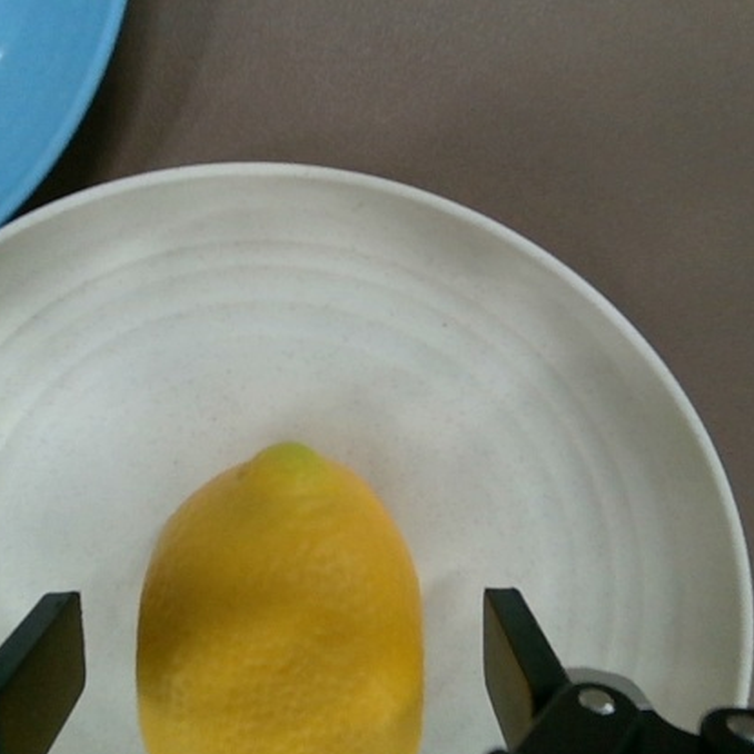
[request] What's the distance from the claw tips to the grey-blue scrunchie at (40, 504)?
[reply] not in frame
[request] Locate the lemon with one point.
[reply] (284, 627)
